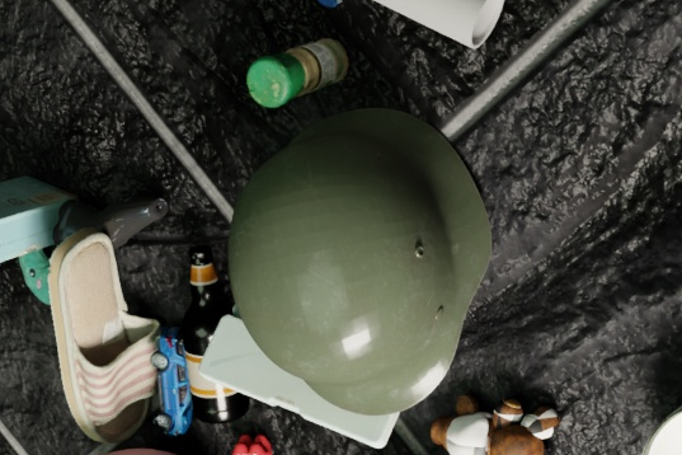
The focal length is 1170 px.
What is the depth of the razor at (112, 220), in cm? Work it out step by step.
Edge pixels: (59, 217), (166, 215)
True size parallel to the image plane: about 11.1 cm
Size in pixels = sqrt((166 - 59)^2 + (217 - 215)^2) = 107 px
Distance = focal length * true size / size in pixels = 1170 * 11.1 / 107 = 121.4 cm
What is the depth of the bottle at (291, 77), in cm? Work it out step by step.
Edge pixels: (248, 90), (348, 57)
True size parallel to the image plane: about 8.9 cm
Size in pixels = sqrt((348 - 248)^2 + (90 - 57)^2) = 105 px
Distance = focal length * true size / size in pixels = 1170 * 8.9 / 105 = 99.2 cm
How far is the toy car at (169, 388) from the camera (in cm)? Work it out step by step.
Edge pixels: (168, 328), (175, 436)
True size parallel to the image plane: about 11.5 cm
Size in pixels = sqrt((175 - 168)^2 + (436 - 328)^2) = 108 px
Distance = focal length * true size / size in pixels = 1170 * 11.5 / 108 = 124.6 cm
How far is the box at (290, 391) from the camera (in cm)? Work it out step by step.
Edge pixels: (209, 341), (392, 432)
True size parallel to the image plane: about 19.0 cm
Size in pixels = sqrt((392 - 209)^2 + (432 - 341)^2) = 204 px
Distance = focal length * true size / size in pixels = 1170 * 19.0 / 204 = 109.0 cm
